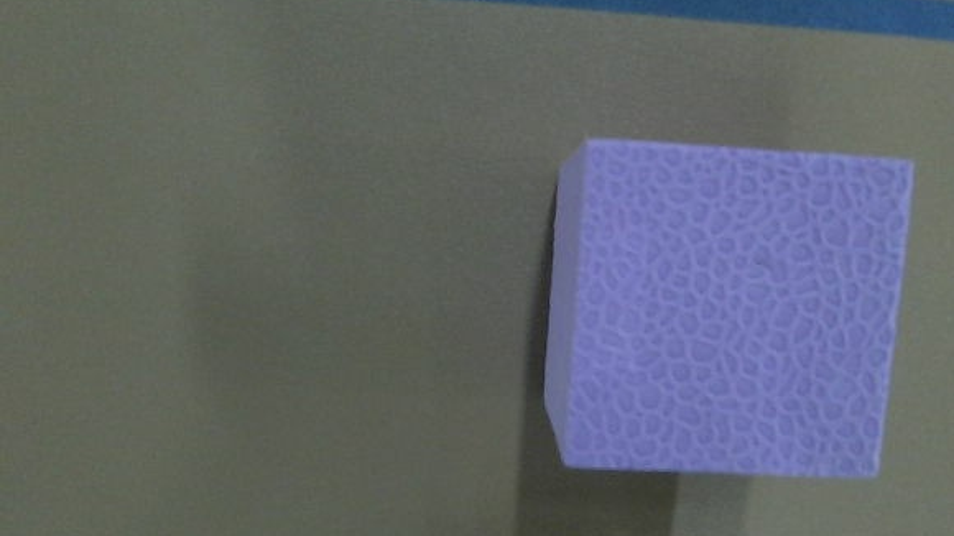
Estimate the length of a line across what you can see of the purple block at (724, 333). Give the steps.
Physical size ~ 6.0 cm
Opposite edges: (715, 472), (737, 149)
Size in pixels = sqrt((737 - 715)**2 + (472 - 149)**2) = 324 px
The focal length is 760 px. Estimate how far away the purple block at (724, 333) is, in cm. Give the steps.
Distance from the camera = focal length * physical size / size in pixels = 760 * 6.0 / 324 = 14.1 cm
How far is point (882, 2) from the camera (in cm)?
19.1
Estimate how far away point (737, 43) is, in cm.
19.1
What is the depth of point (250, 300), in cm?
19.4
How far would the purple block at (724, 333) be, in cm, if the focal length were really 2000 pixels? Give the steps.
Distance from the camera = focal length * physical size / size in pixels = 2000 * 6.0 / 324 = 37.0 cm
